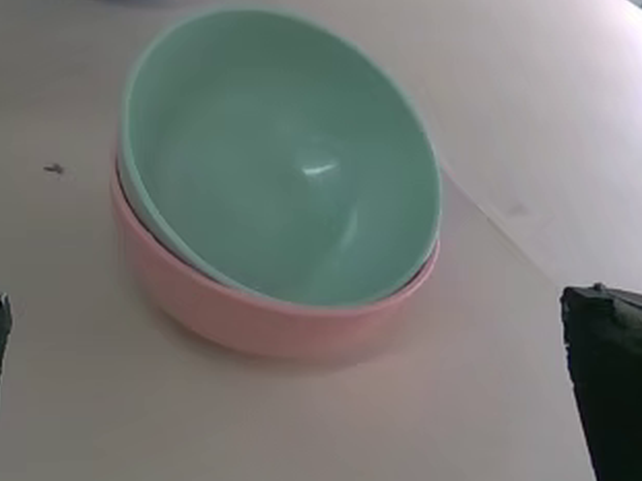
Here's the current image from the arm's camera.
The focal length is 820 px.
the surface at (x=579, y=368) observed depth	4.0 inches.
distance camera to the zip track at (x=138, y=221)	Not in the image.
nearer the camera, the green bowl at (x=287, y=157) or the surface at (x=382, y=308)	The surface at (x=382, y=308).
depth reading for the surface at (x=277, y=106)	13.7 inches.
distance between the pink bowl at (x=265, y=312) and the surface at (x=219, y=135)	3.7 inches.
